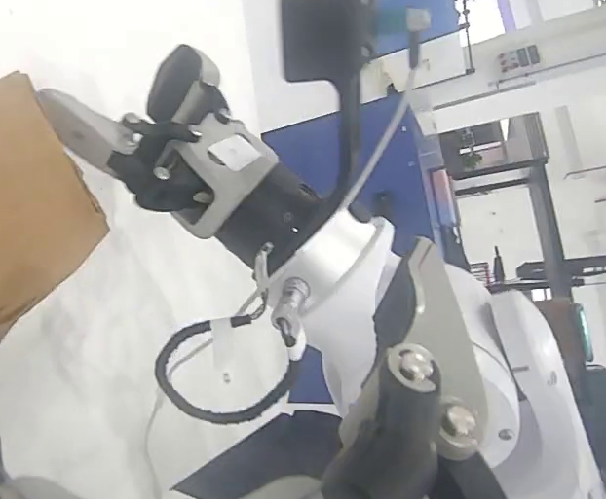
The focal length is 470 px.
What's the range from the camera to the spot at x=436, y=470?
Maybe 8.5 cm.
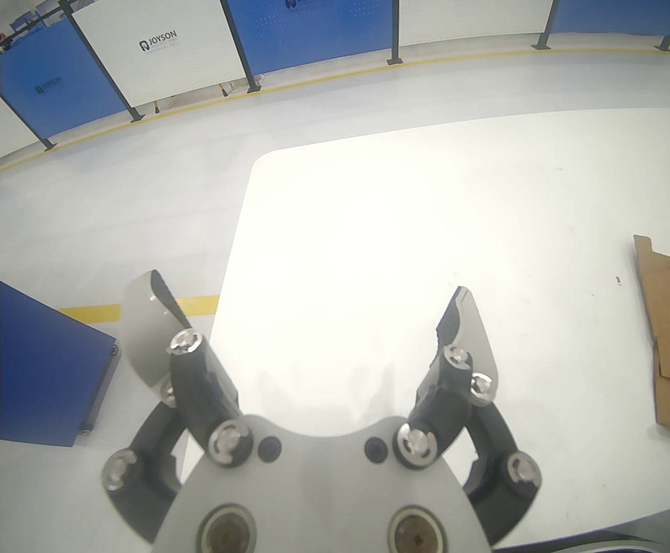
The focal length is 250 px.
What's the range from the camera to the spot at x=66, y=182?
Maybe 237.1 cm.
